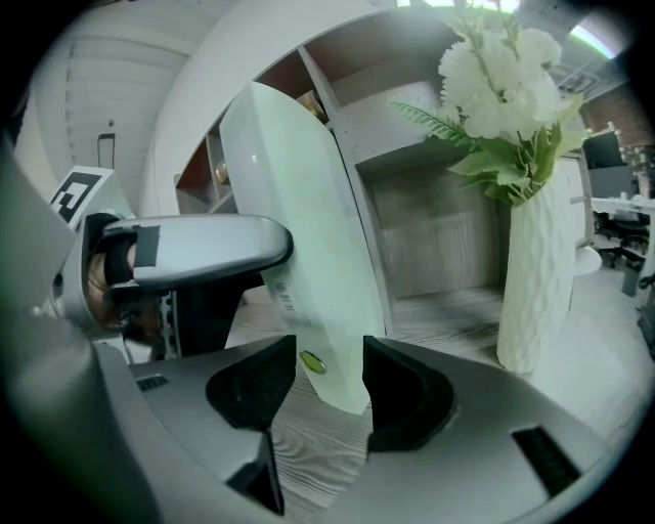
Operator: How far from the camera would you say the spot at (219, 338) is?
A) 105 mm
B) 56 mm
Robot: A
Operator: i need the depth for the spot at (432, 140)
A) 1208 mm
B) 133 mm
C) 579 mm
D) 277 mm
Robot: B
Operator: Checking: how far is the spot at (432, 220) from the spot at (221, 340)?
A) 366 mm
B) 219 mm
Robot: A
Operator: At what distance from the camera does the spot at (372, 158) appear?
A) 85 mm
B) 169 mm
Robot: B
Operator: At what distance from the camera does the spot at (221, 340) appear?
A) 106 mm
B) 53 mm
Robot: A
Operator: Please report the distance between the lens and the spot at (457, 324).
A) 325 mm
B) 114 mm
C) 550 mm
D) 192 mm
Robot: D
